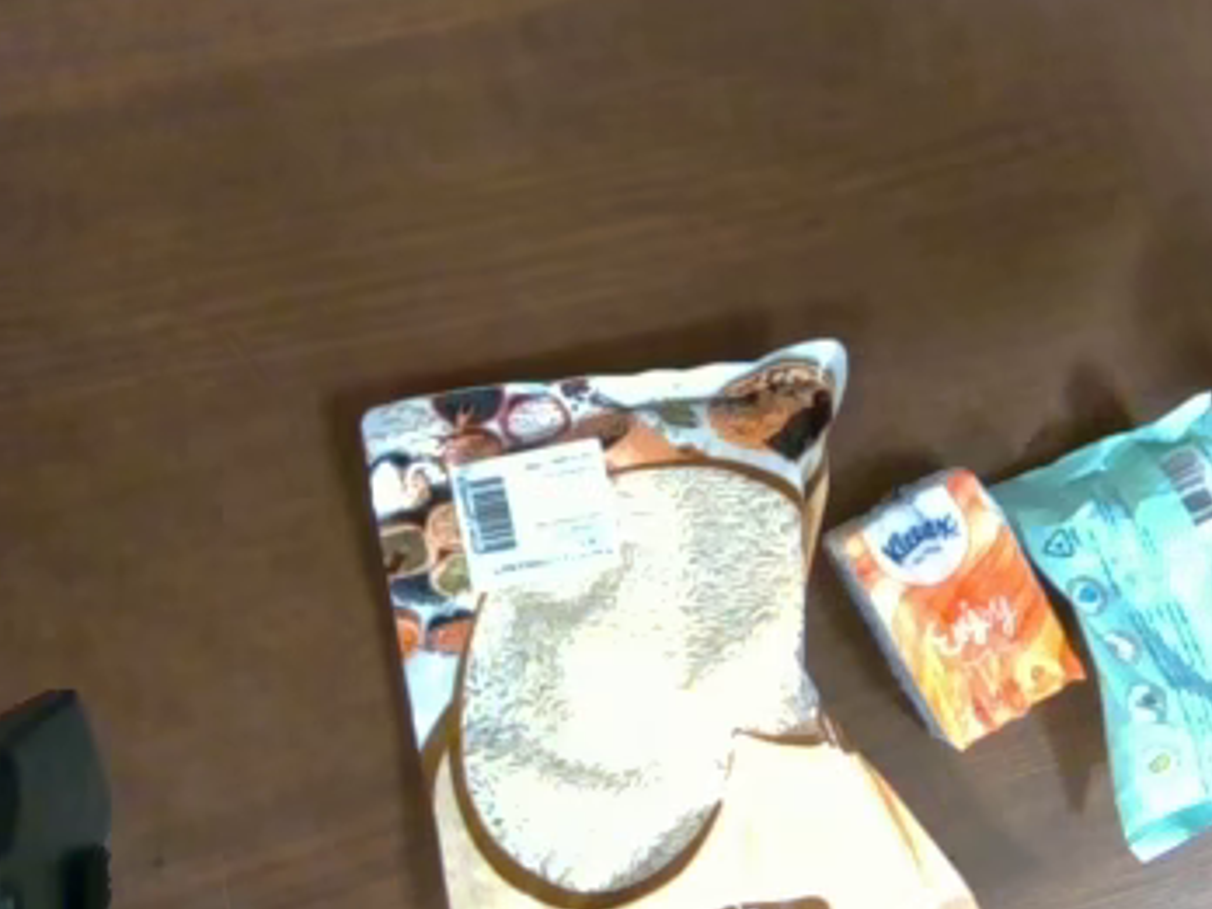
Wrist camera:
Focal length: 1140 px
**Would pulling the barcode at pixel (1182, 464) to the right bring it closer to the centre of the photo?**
no

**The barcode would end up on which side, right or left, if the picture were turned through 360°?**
right

